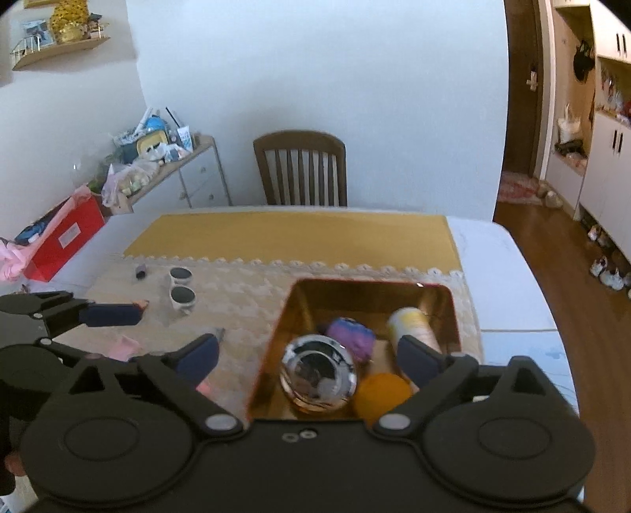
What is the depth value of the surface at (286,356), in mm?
The camera is 262 mm from the surface at (286,356).
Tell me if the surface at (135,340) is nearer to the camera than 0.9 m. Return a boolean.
true
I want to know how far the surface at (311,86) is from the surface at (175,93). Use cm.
About 63.5 cm apart.
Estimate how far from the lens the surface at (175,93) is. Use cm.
About 106.4 cm from the camera.
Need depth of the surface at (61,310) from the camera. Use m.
Depth: 0.148 m.
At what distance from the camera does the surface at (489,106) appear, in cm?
Roughly 85.7 cm.
